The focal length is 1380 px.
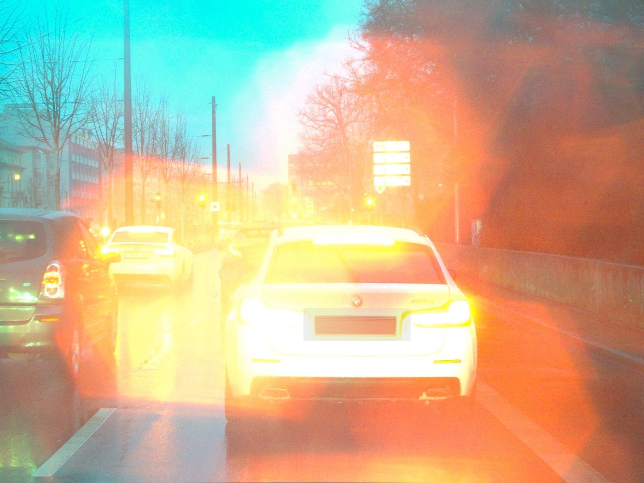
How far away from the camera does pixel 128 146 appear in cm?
4550

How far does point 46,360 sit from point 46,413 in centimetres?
45

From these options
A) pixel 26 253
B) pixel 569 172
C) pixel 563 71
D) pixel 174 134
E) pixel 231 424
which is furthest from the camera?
pixel 174 134

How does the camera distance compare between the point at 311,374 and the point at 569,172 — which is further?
the point at 569,172

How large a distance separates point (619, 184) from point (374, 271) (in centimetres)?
1688

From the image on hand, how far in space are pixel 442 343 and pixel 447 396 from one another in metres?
0.35

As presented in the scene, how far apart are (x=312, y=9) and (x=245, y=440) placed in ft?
193

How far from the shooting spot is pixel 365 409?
9251 mm

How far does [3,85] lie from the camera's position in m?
25.3

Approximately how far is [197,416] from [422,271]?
70.5 inches

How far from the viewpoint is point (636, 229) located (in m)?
26.2

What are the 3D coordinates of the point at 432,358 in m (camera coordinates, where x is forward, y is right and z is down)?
(9.27, 0.74, 0.78)

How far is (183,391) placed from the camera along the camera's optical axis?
30.0ft

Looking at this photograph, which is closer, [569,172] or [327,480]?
[327,480]

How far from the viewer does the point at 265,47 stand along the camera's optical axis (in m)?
67.0

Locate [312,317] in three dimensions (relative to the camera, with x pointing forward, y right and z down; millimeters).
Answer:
(9221, -65, 504)

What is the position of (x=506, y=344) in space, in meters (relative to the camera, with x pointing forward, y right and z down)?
(9.20, 1.23, 0.68)

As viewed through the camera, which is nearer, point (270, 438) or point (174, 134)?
point (270, 438)

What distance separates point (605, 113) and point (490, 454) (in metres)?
22.0

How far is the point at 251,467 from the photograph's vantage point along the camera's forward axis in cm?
896

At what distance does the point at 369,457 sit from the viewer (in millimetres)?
9156

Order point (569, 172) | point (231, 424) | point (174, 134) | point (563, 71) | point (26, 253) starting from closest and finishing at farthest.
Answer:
point (231, 424), point (26, 253), point (569, 172), point (563, 71), point (174, 134)

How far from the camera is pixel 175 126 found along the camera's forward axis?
6565 centimetres
